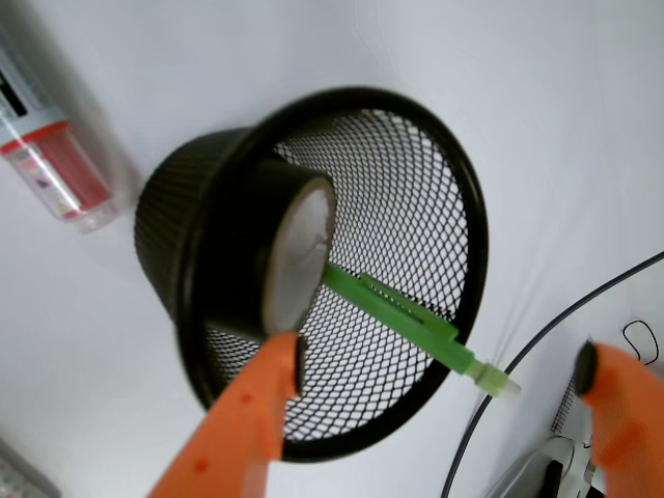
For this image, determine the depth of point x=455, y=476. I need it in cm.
37.7 cm
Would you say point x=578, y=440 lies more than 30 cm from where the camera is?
Yes
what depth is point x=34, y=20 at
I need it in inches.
4.5 in
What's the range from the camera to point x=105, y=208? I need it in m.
0.123 m
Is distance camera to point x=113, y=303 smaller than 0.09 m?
No
